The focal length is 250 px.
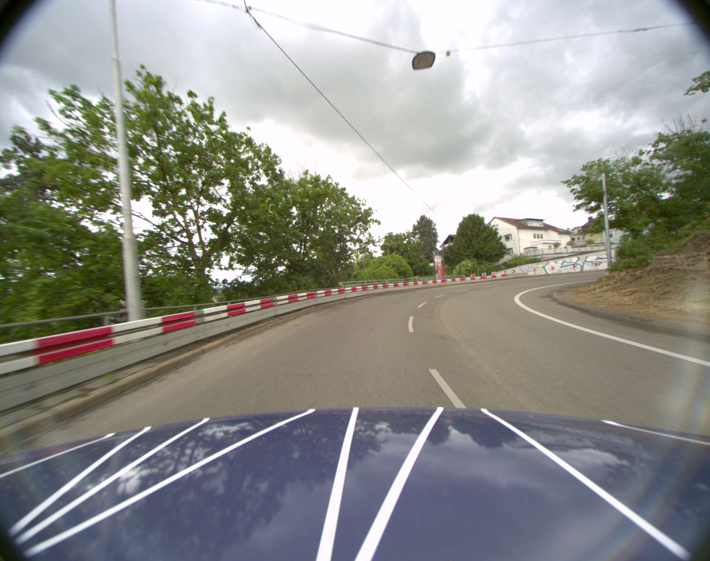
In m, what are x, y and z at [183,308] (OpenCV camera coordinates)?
(-5.35, 0.77, 7.71)

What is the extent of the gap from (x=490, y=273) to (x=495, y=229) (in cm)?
1485

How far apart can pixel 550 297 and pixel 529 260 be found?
30.7 metres

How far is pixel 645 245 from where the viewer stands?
19127mm

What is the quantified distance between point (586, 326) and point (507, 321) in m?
2.27

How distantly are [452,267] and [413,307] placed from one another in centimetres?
3715

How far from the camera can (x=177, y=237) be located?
37.7ft

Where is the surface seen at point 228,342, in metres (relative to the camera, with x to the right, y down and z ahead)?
(-3.24, 1.50, 6.31)

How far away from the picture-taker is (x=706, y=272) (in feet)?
31.7

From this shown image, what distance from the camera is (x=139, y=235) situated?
412 inches

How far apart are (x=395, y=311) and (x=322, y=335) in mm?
6040

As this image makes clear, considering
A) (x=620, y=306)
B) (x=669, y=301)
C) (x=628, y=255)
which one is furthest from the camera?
(x=628, y=255)

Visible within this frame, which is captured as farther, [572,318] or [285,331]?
[572,318]

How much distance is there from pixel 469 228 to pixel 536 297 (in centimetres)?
3248

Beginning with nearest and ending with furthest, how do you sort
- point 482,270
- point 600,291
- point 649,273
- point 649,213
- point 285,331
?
point 285,331
point 649,273
point 600,291
point 649,213
point 482,270

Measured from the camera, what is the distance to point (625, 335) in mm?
7095

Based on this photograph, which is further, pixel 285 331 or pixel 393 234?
pixel 393 234

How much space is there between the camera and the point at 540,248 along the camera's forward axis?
1852 inches

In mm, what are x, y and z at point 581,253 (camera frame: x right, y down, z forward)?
(38413, -5112, 42457)

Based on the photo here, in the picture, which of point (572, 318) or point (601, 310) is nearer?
point (572, 318)

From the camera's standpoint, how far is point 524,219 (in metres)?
48.9

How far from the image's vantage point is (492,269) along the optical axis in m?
42.0

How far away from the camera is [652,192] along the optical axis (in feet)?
64.8
